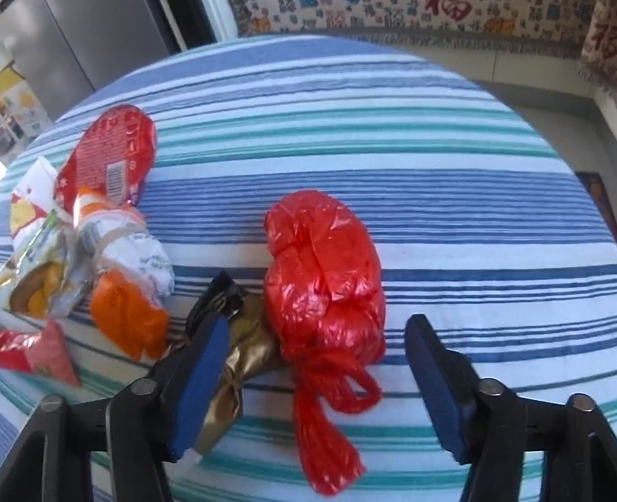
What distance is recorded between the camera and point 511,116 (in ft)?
0.626

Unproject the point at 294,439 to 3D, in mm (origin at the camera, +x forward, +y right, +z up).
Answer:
(118, -6, -74)

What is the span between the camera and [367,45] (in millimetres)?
268

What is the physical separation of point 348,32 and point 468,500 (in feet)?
2.972

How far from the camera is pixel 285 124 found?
219 mm

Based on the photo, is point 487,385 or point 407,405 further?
point 407,405

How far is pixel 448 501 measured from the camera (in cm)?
9.3

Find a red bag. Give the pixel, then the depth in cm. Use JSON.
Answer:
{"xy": [325, 287], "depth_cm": 11.2}

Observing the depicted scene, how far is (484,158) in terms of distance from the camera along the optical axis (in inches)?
6.87

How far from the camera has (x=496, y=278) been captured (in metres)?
0.137

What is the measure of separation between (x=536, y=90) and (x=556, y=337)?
0.945 meters

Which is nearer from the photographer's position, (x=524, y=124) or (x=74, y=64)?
(x=524, y=124)

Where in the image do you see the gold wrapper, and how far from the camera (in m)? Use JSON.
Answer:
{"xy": [240, 364], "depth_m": 0.118}

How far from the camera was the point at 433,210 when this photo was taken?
16.2 centimetres

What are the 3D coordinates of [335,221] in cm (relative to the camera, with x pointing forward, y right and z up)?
(12.8, 1.0, 1.1)

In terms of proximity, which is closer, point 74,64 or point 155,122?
point 155,122

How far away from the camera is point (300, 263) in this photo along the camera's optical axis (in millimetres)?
115

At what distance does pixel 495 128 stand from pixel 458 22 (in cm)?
67.9

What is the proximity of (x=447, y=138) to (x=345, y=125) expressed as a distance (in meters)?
0.066
